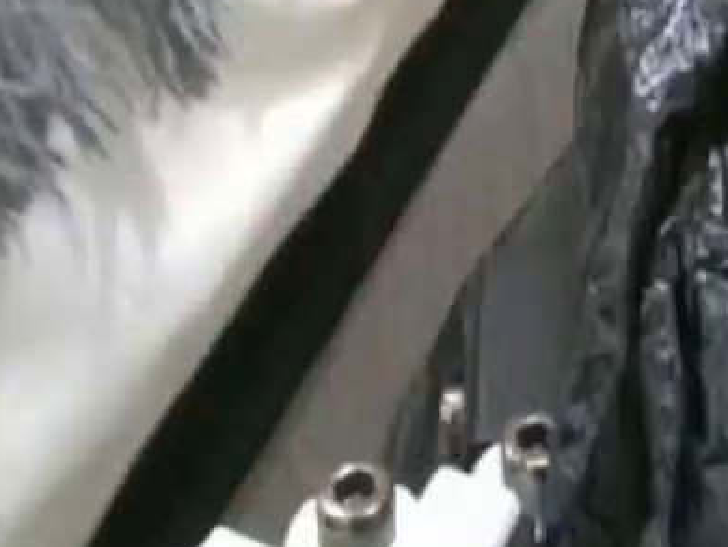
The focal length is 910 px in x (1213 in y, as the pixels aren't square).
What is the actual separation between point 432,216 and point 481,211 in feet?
0.170

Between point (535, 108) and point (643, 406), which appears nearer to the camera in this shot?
point (643, 406)

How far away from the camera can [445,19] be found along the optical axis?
18.35 inches

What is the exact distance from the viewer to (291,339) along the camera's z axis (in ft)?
1.381

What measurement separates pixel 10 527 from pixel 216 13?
0.378ft

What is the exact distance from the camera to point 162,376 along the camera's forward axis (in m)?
0.290

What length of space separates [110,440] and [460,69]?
282 millimetres

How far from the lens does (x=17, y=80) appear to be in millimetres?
215

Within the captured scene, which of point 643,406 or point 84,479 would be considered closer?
point 643,406

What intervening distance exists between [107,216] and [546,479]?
176 mm

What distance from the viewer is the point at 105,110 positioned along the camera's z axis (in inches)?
9.37

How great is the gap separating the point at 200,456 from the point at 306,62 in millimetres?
136

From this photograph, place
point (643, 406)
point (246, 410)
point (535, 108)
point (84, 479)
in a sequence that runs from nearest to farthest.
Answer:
point (643, 406) < point (84, 479) < point (246, 410) < point (535, 108)

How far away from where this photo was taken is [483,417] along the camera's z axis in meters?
0.109

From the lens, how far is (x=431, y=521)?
0.090 metres

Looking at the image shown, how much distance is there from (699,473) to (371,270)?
0.383m

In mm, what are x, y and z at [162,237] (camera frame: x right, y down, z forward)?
(-55, -8, 268)

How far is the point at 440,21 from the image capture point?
462mm

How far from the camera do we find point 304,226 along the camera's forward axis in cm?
40.7

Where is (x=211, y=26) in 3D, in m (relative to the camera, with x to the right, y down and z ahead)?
(-0.042, -0.053, 0.269)

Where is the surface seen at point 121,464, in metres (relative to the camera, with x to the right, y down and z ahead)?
(-0.072, 0.043, 0.296)

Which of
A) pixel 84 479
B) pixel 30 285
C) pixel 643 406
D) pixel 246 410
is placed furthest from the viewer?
pixel 246 410
